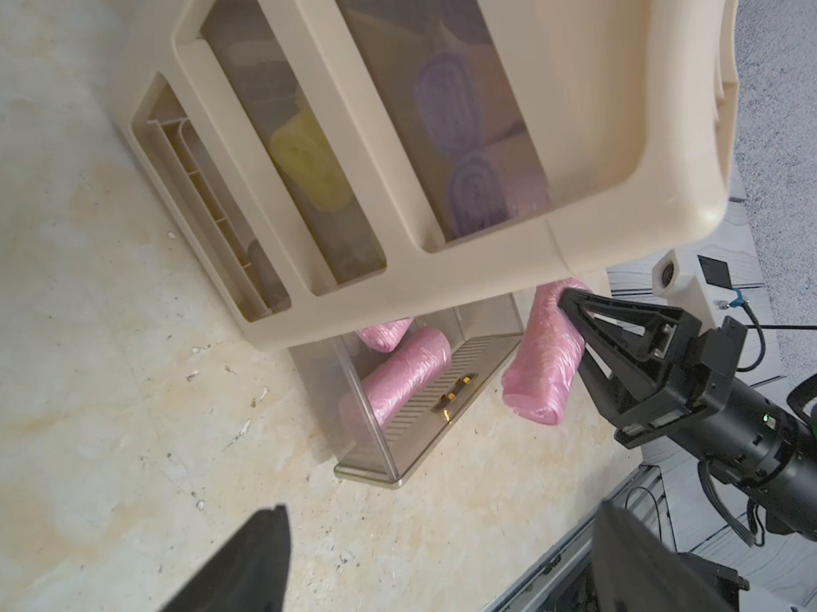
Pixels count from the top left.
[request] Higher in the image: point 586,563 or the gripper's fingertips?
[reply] In the image, the gripper's fingertips appear higher than point 586,563.
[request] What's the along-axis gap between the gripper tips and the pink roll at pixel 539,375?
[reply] The pink roll at pixel 539,375: 15.6cm.
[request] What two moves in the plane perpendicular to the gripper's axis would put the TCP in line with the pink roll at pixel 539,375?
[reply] The gripper should go 7.1cm to the right and 8.7cm down.
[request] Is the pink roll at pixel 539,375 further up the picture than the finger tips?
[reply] Yes.
